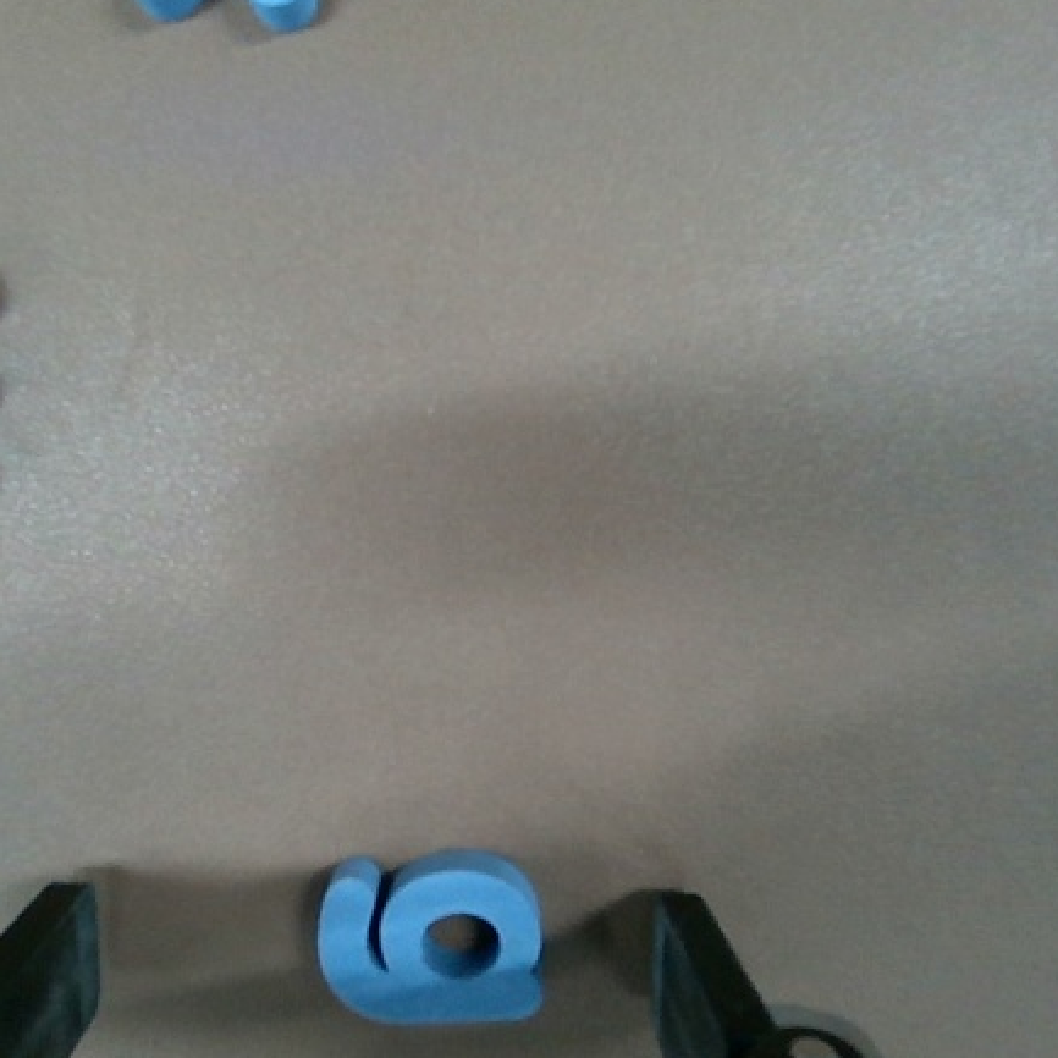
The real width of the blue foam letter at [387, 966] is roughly 3.3 cm.
